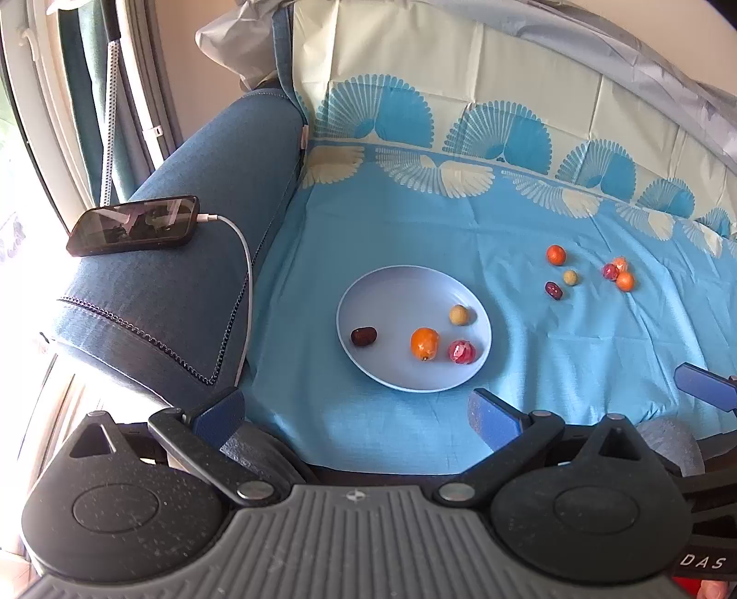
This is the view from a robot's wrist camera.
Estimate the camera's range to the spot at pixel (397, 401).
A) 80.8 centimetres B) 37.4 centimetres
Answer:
B) 37.4 centimetres
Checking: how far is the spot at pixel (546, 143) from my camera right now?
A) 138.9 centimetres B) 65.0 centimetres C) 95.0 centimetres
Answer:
B) 65.0 centimetres
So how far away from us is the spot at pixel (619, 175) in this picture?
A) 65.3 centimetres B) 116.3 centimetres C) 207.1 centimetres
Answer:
A) 65.3 centimetres
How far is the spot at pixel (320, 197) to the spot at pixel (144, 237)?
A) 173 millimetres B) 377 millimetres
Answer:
B) 377 millimetres
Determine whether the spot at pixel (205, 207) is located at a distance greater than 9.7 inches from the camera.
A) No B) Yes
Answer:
B) Yes
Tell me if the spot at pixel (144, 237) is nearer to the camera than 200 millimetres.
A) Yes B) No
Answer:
B) No
